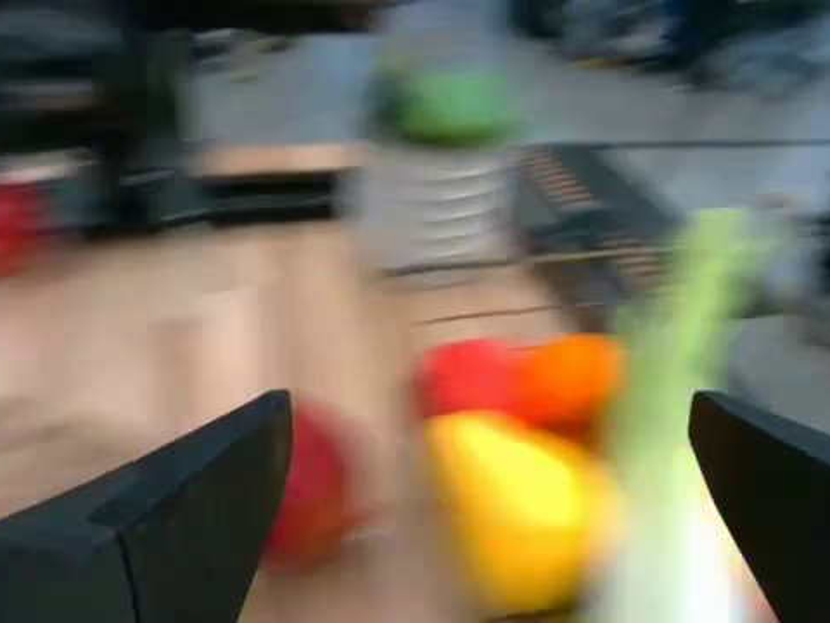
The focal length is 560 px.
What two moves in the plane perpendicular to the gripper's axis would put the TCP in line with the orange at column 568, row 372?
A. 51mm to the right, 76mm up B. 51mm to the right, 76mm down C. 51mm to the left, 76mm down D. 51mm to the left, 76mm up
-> B. 51mm to the right, 76mm down
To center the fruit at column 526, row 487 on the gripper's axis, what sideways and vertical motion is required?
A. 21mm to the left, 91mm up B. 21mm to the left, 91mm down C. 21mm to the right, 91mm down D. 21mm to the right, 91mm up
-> C. 21mm to the right, 91mm down
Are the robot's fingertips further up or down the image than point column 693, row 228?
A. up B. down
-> B. down
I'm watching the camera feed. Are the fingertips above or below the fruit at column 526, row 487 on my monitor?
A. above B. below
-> A. above
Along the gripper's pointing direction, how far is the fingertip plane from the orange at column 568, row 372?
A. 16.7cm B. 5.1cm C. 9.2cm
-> A. 16.7cm
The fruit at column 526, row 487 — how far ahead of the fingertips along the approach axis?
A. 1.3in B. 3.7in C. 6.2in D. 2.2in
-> B. 3.7in
